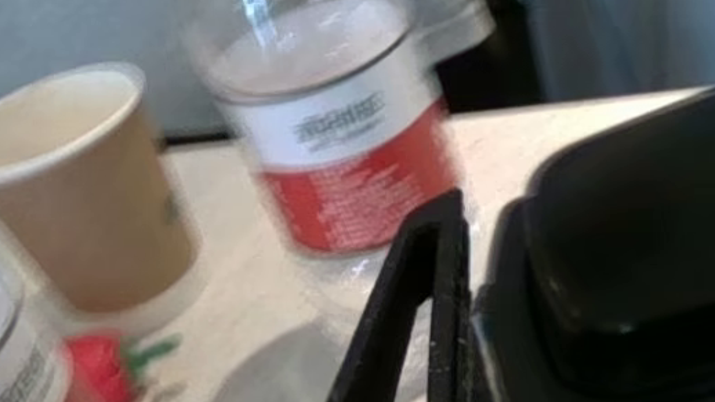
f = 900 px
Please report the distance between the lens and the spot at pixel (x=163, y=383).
36.1cm
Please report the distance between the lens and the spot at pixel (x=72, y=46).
56.3cm
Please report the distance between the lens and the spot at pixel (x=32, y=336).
21.5cm
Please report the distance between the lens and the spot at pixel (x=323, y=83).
25.9cm
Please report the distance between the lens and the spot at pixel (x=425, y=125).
27.9cm
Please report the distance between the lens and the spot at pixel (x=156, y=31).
55.4cm
